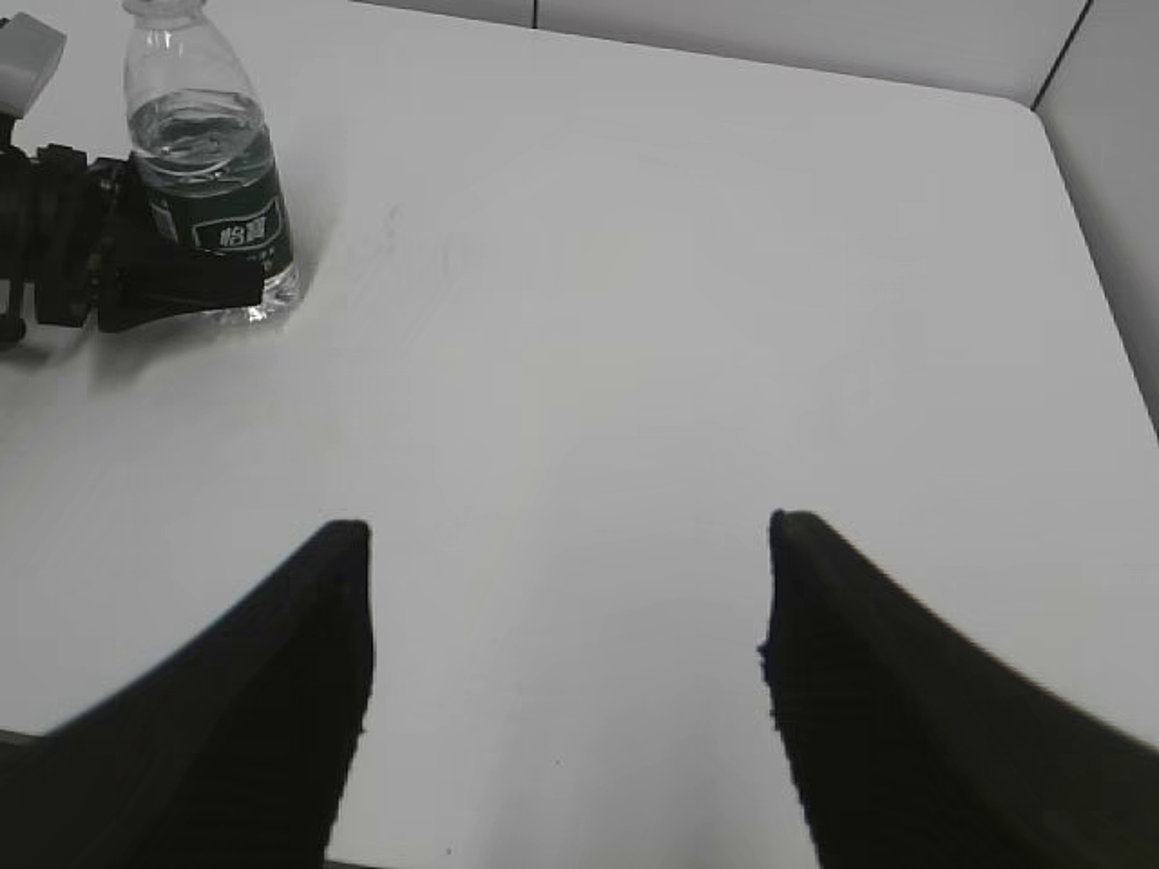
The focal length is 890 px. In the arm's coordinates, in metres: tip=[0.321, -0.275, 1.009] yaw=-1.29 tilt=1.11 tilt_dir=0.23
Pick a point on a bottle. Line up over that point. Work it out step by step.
Bottle: pixel (205, 172)
Where the gripper would land: below the image
Error right in the image ≈ -0.138 m
Error up in the image ≈ 0.267 m
Image right, in the arm's axes = (cos(yaw), sin(yaw)) = (cos(-1.29), sin(-1.29)) = (0.277, -0.961)
Image up, in the arm's axes = (-sin(yaw), cos(yaw)) = (0.961, 0.277)
Move = error right * image right + error up * image up = -0.138 * (0.277, -0.961) + 0.267 * (0.961, 0.277) = (0.218, 0.207) m
Goal = tip + move = (0.321, -0.275) + (0.218, 0.207) = (0.539, -0.068) m
Length of the move = sqrt(0.218^2 + 0.207^2) = 0.301 m
Lined up before moving (within 0.02 m)? 0.301 >= 0.02, so no
